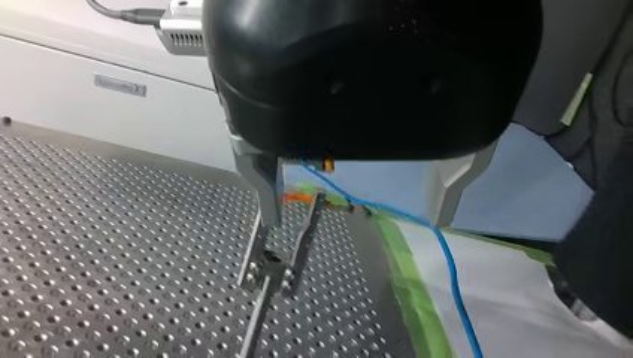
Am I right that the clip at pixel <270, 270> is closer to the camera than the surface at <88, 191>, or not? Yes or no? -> yes
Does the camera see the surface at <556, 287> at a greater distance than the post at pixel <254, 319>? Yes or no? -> yes
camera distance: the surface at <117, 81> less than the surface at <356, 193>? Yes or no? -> no
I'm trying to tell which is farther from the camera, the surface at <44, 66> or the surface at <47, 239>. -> the surface at <44, 66>
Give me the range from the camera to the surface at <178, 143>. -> 1146 mm
